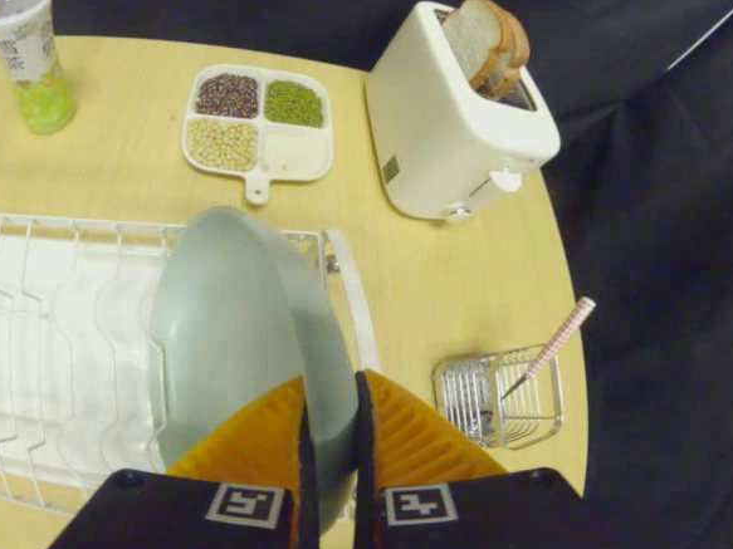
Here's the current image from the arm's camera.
Query: Find the distance between the drink bottle at (x=27, y=53) and the camera.
Result: 19.9 cm
Query: How far from the camera would you say the white toaster at (x=448, y=128) is?
Result: 33.5 cm
Query: Camera distance of the wooden table at (x=115, y=147)?
Result: 35.3 cm
